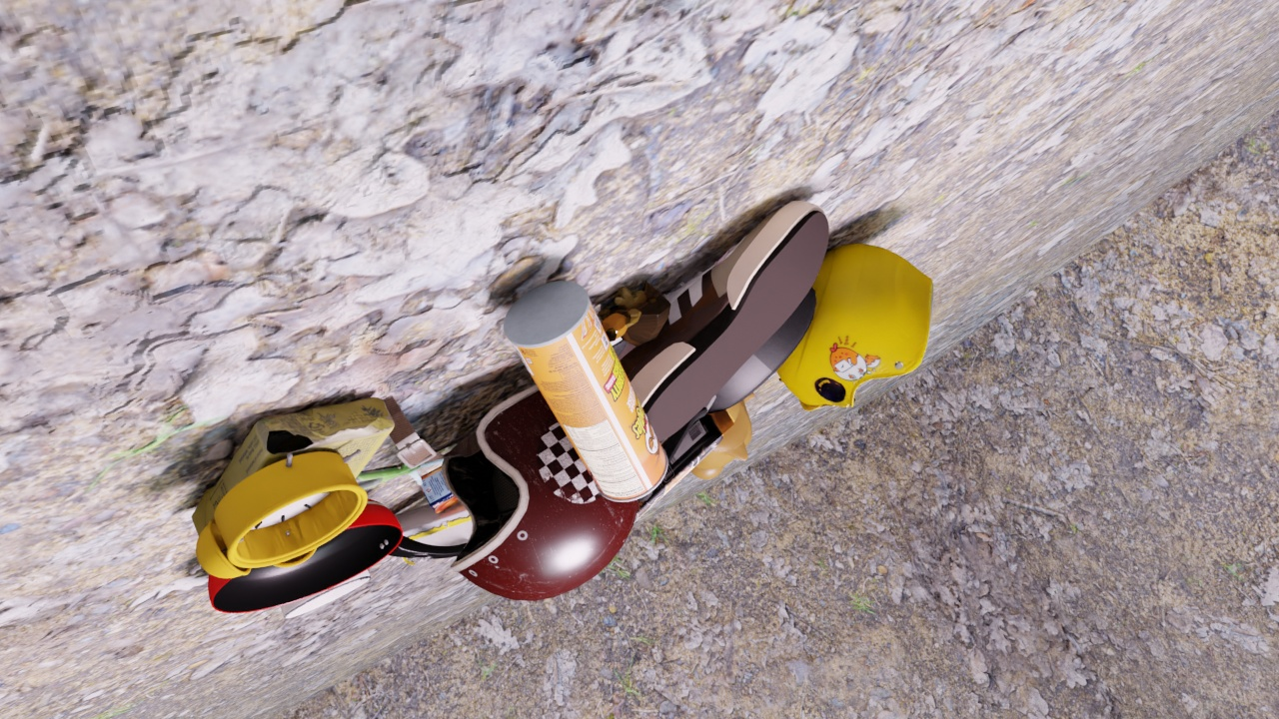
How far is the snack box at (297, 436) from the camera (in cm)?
79.9
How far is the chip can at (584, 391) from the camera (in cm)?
81.4
